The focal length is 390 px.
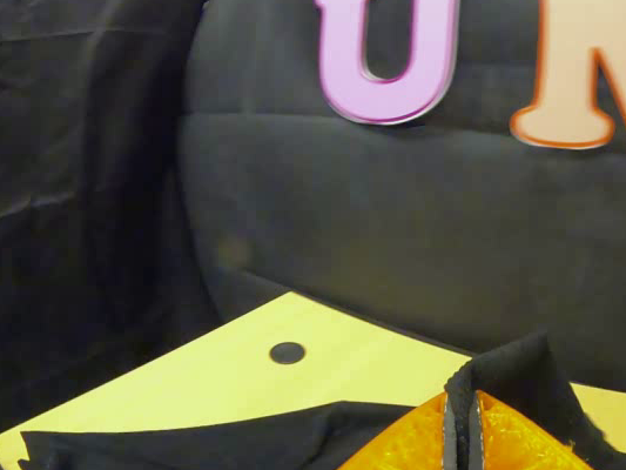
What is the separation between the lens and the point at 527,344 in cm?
16.0

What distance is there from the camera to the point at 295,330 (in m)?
0.589

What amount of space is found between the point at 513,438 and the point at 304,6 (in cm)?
70.4

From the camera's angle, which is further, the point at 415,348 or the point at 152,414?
the point at 415,348

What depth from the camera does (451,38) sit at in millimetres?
419

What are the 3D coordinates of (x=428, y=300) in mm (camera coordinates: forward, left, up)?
(545, -167, -109)

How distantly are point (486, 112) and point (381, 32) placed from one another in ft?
0.710

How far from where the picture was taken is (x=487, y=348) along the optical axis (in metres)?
0.495

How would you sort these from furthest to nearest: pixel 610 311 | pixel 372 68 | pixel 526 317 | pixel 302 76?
pixel 302 76 > pixel 372 68 > pixel 526 317 > pixel 610 311

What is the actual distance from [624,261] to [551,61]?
28.4 cm

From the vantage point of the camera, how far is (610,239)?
0.345 metres

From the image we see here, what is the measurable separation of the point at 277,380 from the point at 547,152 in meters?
0.460

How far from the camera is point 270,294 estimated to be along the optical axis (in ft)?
2.632

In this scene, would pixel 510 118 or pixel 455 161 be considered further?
pixel 455 161

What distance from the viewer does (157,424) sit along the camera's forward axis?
380 mm

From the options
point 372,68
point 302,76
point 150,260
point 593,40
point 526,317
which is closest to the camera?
point 593,40

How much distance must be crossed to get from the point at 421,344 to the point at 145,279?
0.738m

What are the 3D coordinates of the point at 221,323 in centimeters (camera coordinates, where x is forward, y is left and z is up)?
(101.5, 26.3, -25.9)

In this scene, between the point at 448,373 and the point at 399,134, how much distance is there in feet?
1.213

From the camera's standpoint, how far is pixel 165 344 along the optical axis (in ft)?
3.340

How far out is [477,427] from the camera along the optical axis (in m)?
0.097

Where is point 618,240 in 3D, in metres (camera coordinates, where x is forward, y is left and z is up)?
(0.338, -0.339, -0.002)

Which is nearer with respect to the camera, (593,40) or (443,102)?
(593,40)
